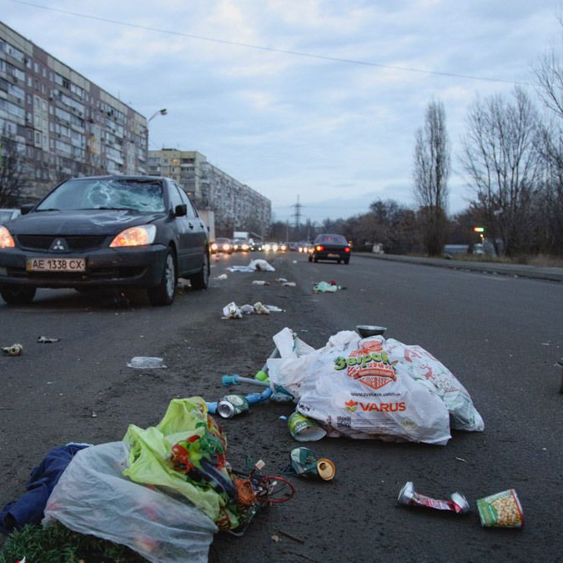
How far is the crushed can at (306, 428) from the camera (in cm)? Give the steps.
Endpoints: (287, 418), (323, 438)
True size ≈ 18.7 cm
Size in pixels = √((323 − 287)² + (438 − 418)²) = 41 px
Focal length ≈ 530 px
Depth = focal length × true size ÷ size in pixels = 530 × 18.7 ÷ 41 = 241.7 cm
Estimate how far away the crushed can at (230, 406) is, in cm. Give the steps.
Endpoints: (216, 406), (249, 406)
True size ≈ 16.5 cm
Size in pixels = 249 − 216 = 33 px
Depth = focal length × true size ÷ size in pixels = 530 × 16.5 ÷ 33 = 265.0 cm
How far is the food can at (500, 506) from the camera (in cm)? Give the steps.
Endpoints: (476, 508), (522, 508)
True size ≈ 14.9 cm
Size in pixels = 522 − 476 = 46 px
Depth = focal length × true size ÷ size in pixels = 530 × 14.9 ÷ 46 = 171.7 cm
